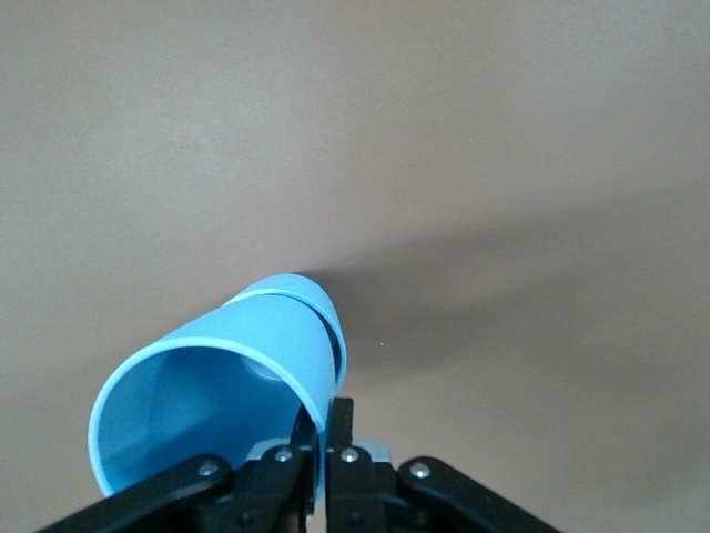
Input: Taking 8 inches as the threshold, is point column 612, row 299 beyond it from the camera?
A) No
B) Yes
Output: B) Yes
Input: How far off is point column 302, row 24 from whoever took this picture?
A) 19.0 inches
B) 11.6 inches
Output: B) 11.6 inches
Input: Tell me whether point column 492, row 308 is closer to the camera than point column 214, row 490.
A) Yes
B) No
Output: B) No
